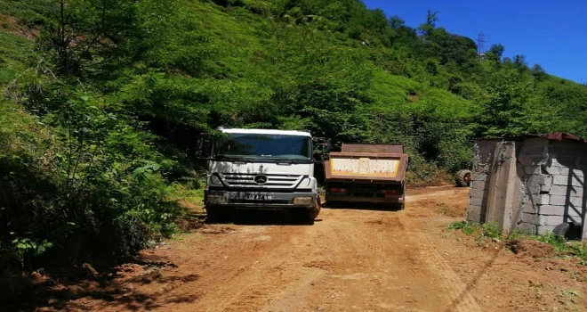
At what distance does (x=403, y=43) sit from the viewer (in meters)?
71.9

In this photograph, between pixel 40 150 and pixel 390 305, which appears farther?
pixel 40 150

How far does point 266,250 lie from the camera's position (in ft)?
26.6

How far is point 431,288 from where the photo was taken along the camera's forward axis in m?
5.97

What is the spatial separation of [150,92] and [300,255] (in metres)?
4.62

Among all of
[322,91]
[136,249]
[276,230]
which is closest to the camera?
[136,249]

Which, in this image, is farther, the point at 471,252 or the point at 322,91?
the point at 322,91

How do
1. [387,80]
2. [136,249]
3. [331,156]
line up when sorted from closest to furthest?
[136,249]
[331,156]
[387,80]

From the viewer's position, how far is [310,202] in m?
10.6

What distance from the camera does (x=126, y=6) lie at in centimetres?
1018

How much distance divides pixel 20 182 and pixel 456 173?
22.8 metres

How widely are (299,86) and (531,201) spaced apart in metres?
13.7

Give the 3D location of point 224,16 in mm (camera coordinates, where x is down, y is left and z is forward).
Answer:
(-11305, 5598, 37781)

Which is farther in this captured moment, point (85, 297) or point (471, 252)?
point (471, 252)

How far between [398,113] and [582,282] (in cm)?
2206

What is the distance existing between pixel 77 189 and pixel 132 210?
97cm

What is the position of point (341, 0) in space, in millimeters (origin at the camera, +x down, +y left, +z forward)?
(-21978, -6738, 65875)

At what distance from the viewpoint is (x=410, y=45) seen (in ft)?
244

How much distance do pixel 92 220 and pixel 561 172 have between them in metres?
8.70

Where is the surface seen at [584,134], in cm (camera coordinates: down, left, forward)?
(-158, -2117, 3381)

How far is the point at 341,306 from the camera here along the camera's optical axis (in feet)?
16.9

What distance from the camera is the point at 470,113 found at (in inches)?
1277

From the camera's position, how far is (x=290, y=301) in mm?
5301
